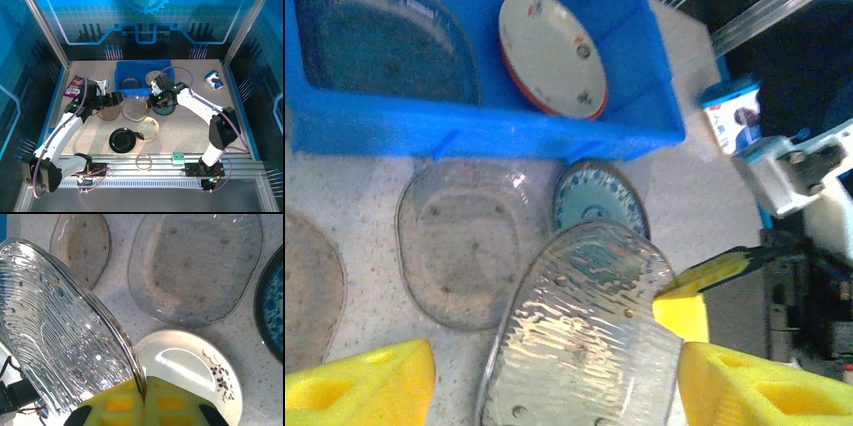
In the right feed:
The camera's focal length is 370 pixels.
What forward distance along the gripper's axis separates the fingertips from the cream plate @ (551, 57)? Approx. 39.6 cm.
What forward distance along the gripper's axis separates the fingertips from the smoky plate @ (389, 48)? Approx. 27.3 cm.
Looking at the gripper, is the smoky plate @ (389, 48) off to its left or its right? Left for the smoky plate @ (389, 48).
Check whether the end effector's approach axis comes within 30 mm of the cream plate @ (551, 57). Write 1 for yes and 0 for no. 0
